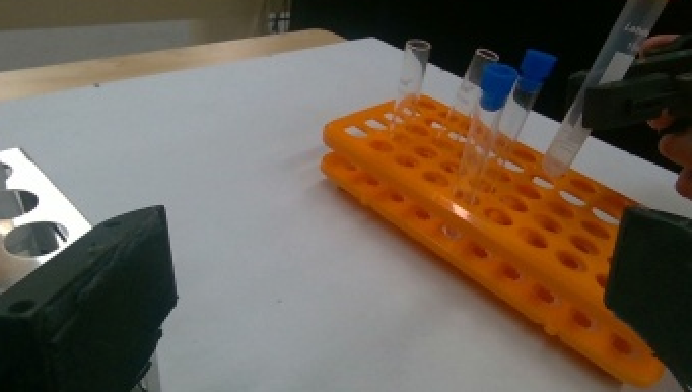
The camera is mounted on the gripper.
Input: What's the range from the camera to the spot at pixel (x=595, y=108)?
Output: 232 mm
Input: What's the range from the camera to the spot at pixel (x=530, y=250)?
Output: 236 mm
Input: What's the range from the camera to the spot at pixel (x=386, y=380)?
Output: 212 mm
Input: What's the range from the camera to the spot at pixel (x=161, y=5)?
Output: 1608 mm
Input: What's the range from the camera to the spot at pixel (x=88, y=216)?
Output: 264 mm
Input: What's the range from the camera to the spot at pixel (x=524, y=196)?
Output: 295 mm
